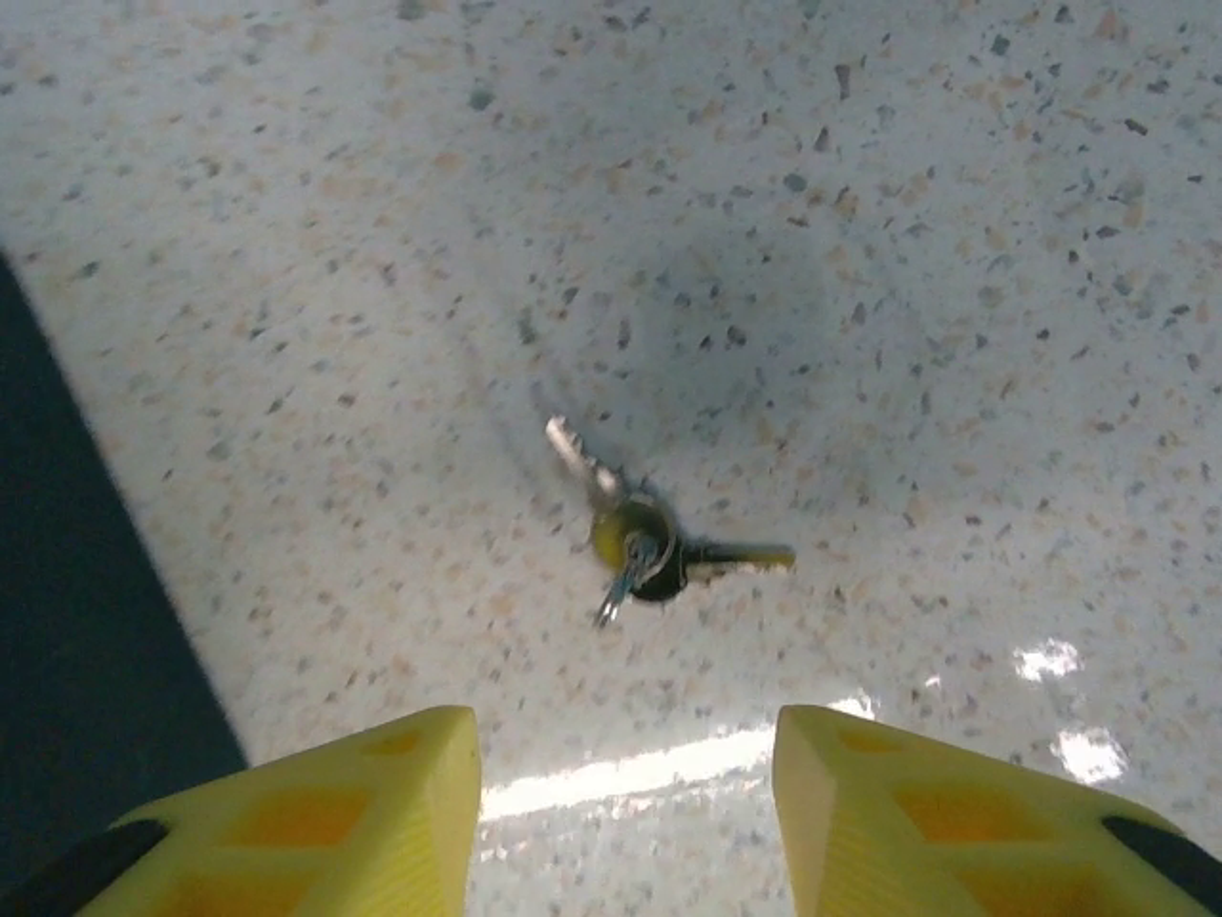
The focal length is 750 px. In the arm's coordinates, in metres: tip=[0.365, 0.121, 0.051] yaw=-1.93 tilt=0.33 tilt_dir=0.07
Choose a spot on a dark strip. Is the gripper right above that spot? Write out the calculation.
Dark strip: at (77, 633)
Where the gripper would land: (655, 630)
Error right in the picture ≈ -0.115 m
Error up in the picture ≈ -0.006 m
Picture right, in the arm's axes = (cos(yaw), sin(yaw)) = (cos(-1.93), sin(-1.93)) = (-0.352, -0.936)
Picture up, in the arm's axes = (-sin(yaw), cos(yaw)) = (0.936, -0.352)
Move = error right × picture right + error up × picture up = -0.115 × (-0.352, -0.936) + (-0.006) × (0.936, -0.352) = (0.035, 0.110) m
New position = tip + move = (0.365, 0.121) + (0.035, 0.110) = (0.400, 0.231) m
Length of the move = √(0.035² + 0.110²) = 0.115 m
Lined up (within 0.02 m)? 0.115 ≥ 0.02, so no
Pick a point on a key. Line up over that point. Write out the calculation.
Key: at (640, 545)
Where the gripper would land: (655, 630)
Error right in the picture ≈ -0.002 m
Error up in the picture ≈ 0.015 m
Picture right, in the arm's axes = (cos(yaw), sin(yaw)) = (cos(-1.93), sin(-1.93)) = (-0.352, -0.936)
Picture up, in the arm's axes = (-sin(yaw), cos(yaw)) = (0.936, -0.352)
Move = error right × picture right + error up × picture up = -0.002 × (-0.352, -0.936) + 0.015 × (0.936, -0.352) = (0.015, -0.003) m
New position = tip + move = (0.365, 0.121) + (0.015, -0.003) = (0.380, 0.118) m
Length of the move = √(0.015² + (-0.003)²) = 0.015 m
Lined up before the move (within 0.02 m)? 0.015 < 0.02, so yes
